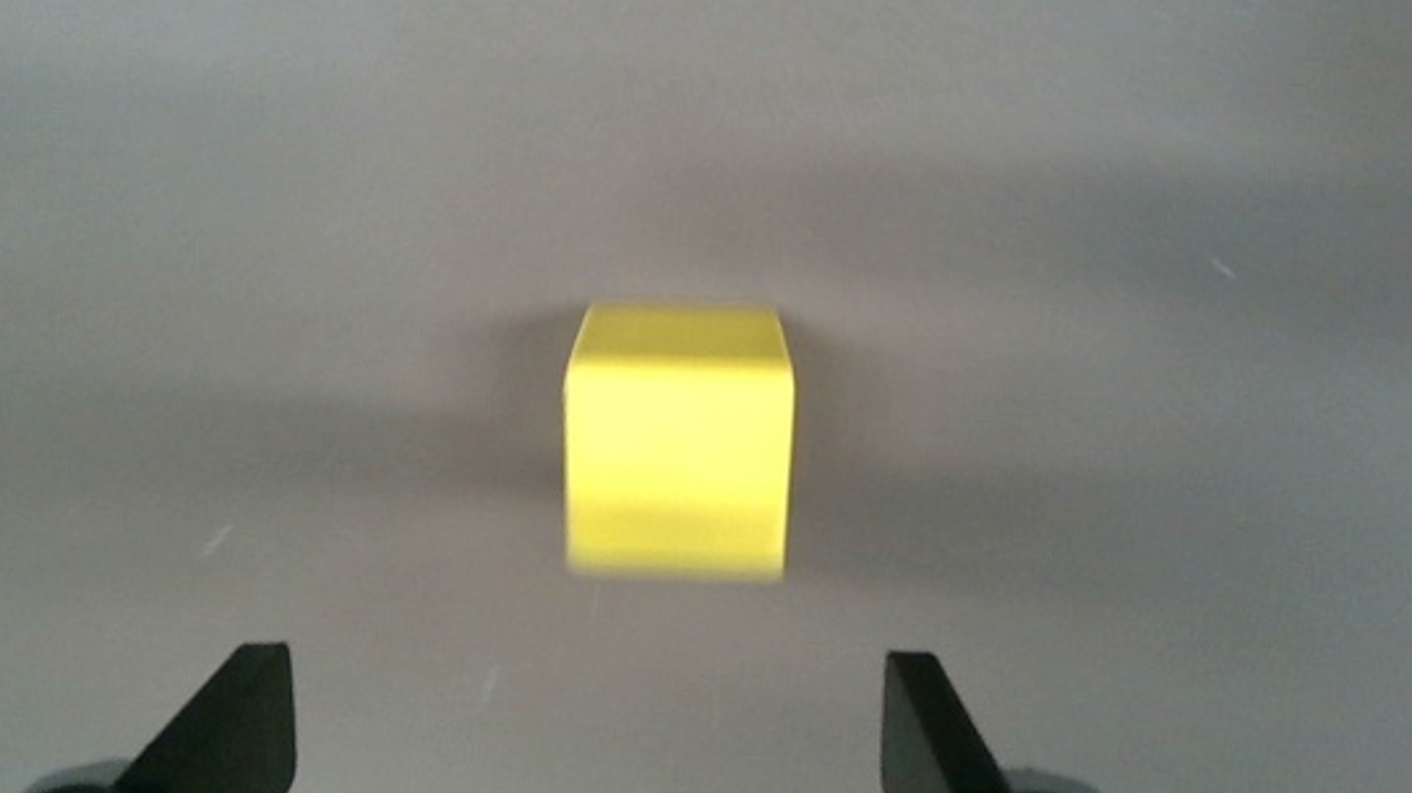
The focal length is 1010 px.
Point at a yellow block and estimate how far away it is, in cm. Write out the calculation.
Location: (677, 389)
Endpoints: (568, 436), (790, 444)
Size in pixels = sqrt((790 - 568)^2 + (444 - 436)^2) = 222 px
Actual size ≈ 4.9 cm
Depth = focal length * actual size / size in pixels = 1010 * 4.9 / 222 = 22.3 cm
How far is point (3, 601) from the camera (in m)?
0.291
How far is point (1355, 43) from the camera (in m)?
0.242
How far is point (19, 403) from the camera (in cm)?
27.4
